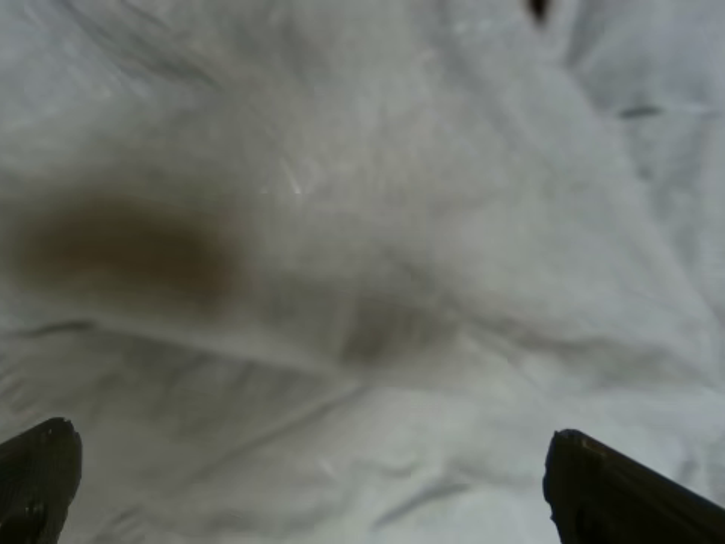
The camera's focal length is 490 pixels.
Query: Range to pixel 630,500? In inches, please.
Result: 3.0 in
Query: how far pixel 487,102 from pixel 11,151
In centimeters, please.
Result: 18.8 cm
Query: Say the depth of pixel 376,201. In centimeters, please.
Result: 20.5 cm
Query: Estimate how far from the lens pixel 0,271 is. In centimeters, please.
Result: 18.3 cm
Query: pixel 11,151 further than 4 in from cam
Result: yes
